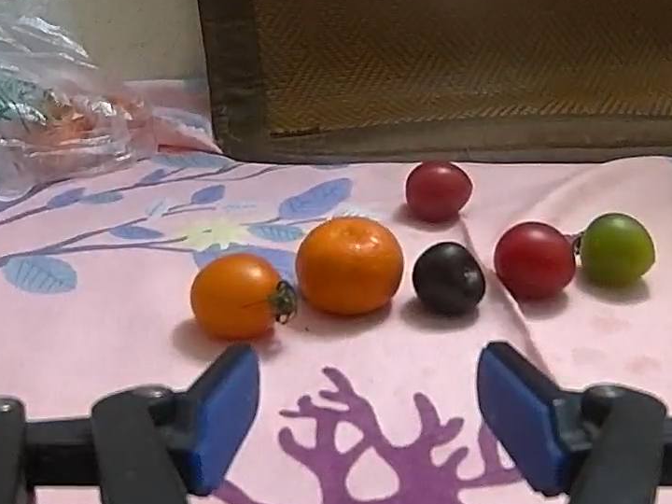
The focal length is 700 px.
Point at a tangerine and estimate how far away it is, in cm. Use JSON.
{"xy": [239, 294], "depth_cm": 22.6}
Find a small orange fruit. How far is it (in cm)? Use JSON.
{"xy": [348, 264], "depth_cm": 24.2}
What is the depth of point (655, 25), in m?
0.467
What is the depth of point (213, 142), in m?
0.431
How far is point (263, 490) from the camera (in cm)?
17.4
